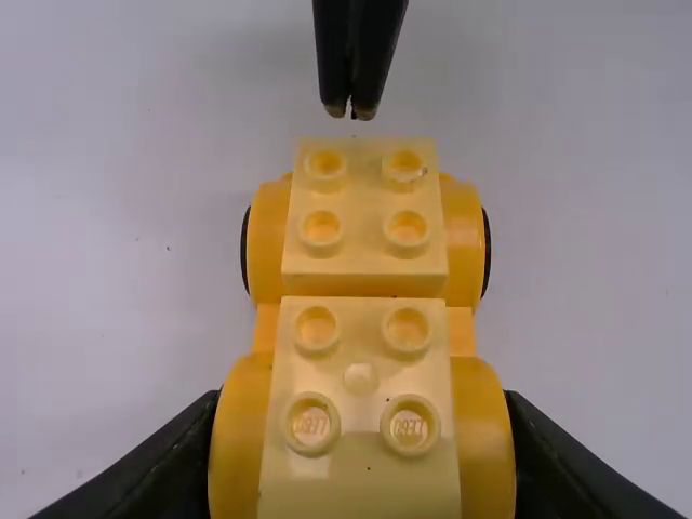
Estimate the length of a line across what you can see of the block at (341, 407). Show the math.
Actual size ≈ 3.2 cm
Endpoints: (268, 407), (452, 407)
Apparent size = 452 - 268 = 184 px
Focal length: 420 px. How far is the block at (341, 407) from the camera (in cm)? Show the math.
Depth = focal length × actual size / apparent size = 420 × 3.2 / 184 = 7.3 cm
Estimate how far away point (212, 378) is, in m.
0.11
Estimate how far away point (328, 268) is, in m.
0.08
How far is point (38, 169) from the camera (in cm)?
14.8
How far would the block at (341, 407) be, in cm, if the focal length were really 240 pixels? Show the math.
Depth = focal length × actual size / apparent size = 240 × 3.2 / 184 = 4.2 cm
